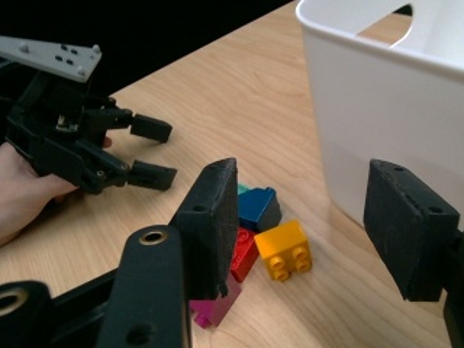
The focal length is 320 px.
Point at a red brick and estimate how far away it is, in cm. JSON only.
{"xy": [242, 253], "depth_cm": 21.8}
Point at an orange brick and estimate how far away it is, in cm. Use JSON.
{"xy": [283, 251], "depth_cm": 19.9}
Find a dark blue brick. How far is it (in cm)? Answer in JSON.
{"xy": [258, 208], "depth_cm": 22.6}
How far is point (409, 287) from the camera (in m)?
0.08
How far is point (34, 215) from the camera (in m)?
0.28
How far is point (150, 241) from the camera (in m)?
0.07
